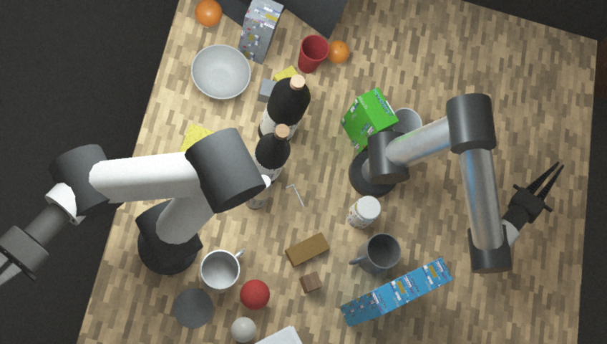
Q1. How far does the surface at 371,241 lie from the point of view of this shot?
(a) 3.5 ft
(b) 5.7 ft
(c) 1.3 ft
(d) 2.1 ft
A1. b

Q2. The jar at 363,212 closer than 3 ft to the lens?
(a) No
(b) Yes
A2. a

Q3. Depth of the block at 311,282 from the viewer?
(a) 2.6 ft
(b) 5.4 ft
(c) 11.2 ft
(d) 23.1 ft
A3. b

